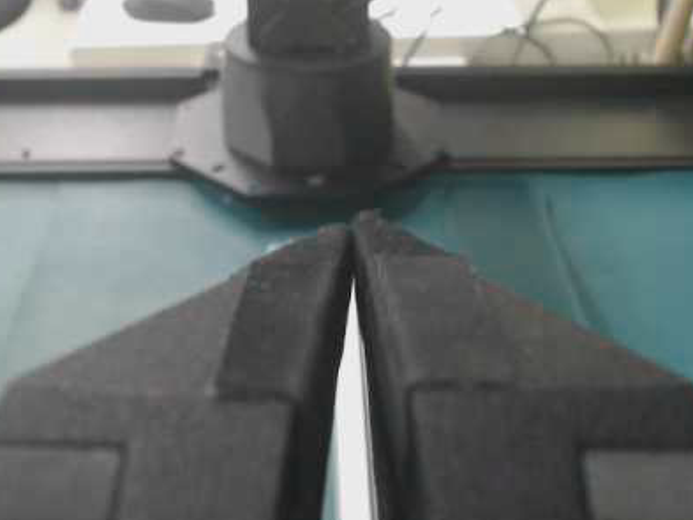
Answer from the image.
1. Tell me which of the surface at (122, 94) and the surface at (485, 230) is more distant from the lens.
surface at (122, 94)
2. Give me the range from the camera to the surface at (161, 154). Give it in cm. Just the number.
76.3
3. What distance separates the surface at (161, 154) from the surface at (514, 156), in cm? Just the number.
23.6
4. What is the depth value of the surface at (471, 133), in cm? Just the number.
79.8
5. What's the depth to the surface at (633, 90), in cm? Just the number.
86.7
